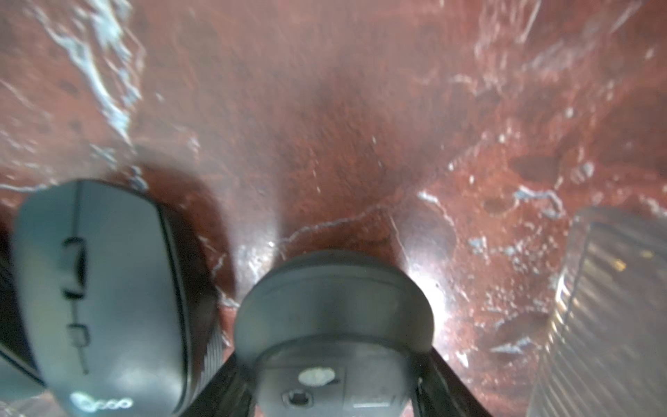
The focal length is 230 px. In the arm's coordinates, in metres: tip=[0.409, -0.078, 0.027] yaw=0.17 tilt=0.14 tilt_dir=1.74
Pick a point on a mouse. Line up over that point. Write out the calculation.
Mouse: at (116, 294)
Going straight down, the gripper lands at: (333, 339)
Gap right in the image: about -0.069 m
Gap up in the image: about 0.032 m
Image right, in the arm's axes = (cos(yaw), sin(yaw)) = (cos(0.17), sin(0.17)) = (0.986, 0.169)
Image up, in the arm's axes = (-sin(yaw), cos(yaw)) = (-0.169, 0.986)
Move = gap right * image right + gap up * image up = -0.069 * (0.986, 0.169) + 0.032 * (-0.169, 0.986) = (-0.073, 0.020) m
New position = tip + move = (0.409, -0.078) + (-0.073, 0.020) = (0.336, -0.058) m
Distance to move = sqrt((-0.073)^2 + 0.020^2) = 0.076 m
Lined up before the move (within 0.02 m)? 0.076 >= 0.02, so no
